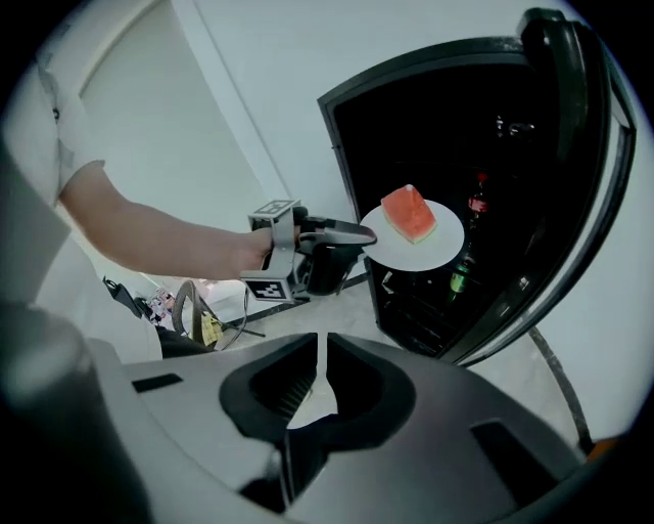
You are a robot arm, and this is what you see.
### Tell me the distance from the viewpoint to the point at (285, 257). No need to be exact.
17 centimeters

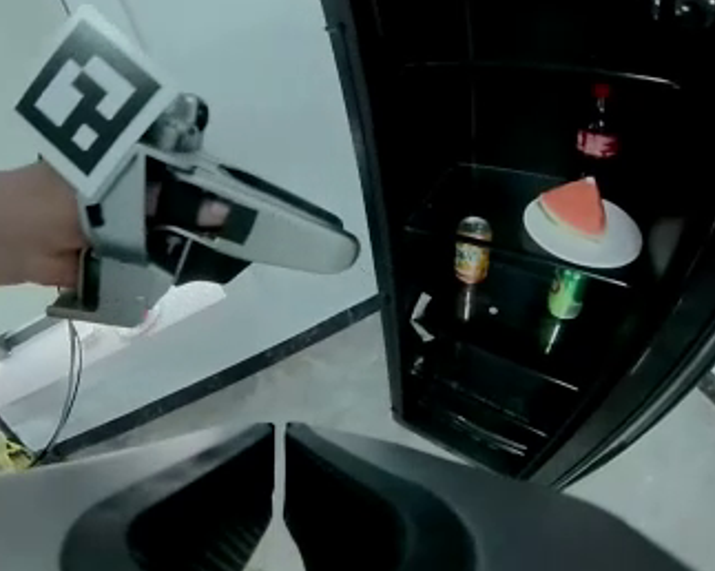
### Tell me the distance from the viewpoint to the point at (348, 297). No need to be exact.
111 centimeters

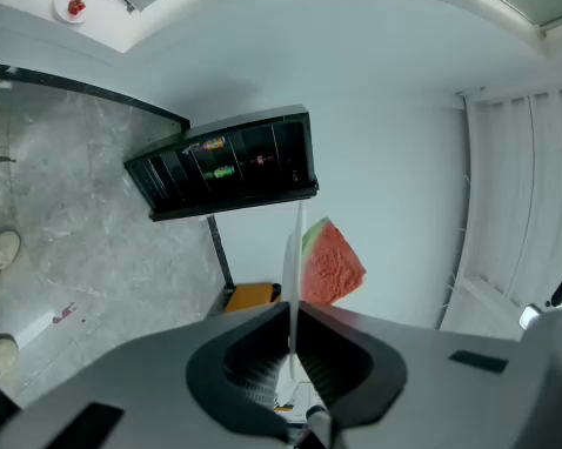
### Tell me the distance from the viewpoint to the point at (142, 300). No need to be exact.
85 centimeters

